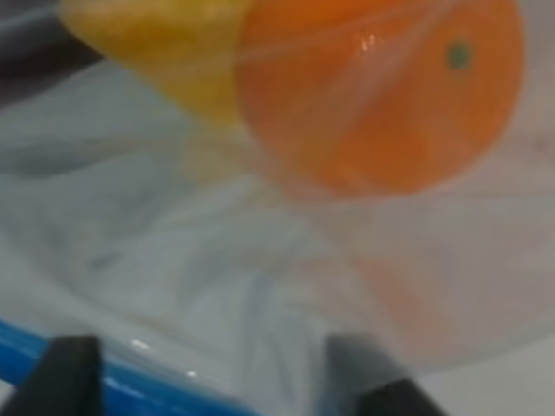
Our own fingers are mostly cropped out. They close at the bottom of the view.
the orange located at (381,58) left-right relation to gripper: right
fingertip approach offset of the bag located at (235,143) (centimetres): 21.5
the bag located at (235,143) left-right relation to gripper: right
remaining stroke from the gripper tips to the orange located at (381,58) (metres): 0.195
